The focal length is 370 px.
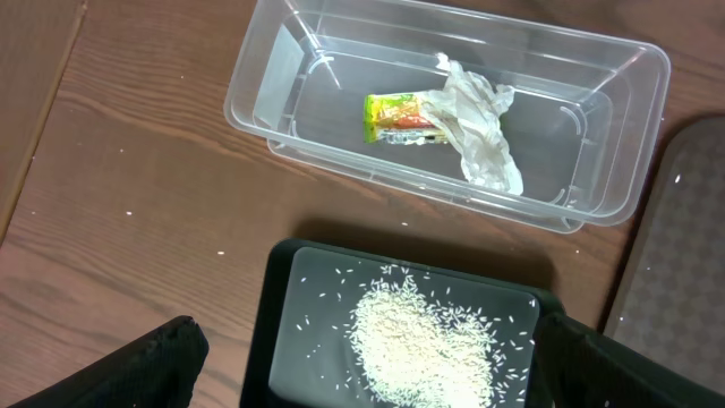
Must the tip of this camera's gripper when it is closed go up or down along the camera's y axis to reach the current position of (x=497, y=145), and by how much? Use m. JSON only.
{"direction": "up", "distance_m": 0.085}

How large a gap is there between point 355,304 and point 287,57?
258mm

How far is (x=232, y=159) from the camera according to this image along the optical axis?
1.373ft

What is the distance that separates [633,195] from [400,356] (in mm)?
243

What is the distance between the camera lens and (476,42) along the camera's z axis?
0.33 m

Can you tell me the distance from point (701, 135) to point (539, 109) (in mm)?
140

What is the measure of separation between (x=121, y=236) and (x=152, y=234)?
4.2 centimetres

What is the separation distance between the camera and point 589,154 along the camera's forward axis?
342mm

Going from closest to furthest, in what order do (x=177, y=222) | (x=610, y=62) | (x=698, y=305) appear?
(x=610, y=62) < (x=698, y=305) < (x=177, y=222)

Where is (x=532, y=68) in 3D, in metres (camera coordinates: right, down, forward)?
(0.153, -0.124, 0.334)

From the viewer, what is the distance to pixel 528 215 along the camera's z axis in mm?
354

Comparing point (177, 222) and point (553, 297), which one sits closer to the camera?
point (553, 297)

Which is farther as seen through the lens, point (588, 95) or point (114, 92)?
point (114, 92)

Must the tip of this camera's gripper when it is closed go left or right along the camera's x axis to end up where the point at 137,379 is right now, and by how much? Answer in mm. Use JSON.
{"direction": "left", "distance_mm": 43}

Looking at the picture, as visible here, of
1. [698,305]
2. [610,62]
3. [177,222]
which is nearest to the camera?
[610,62]

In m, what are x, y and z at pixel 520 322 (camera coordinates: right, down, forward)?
(0.146, 0.111, 0.345)

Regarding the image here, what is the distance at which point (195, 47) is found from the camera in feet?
1.45

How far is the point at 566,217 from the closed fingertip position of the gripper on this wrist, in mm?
242

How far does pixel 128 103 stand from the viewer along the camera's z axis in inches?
17.77

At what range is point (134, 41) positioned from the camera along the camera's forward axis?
0.46 meters

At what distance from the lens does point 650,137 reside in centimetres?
25.0

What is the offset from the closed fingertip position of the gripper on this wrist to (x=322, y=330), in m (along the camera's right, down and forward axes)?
(-0.043, 0.096, 0.283)

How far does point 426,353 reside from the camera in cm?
35.7

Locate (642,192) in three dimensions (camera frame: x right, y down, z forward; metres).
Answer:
(0.258, -0.011, 0.338)

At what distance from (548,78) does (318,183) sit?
0.25 meters

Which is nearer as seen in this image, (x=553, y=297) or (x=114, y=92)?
(x=553, y=297)

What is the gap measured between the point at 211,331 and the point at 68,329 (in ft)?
0.63
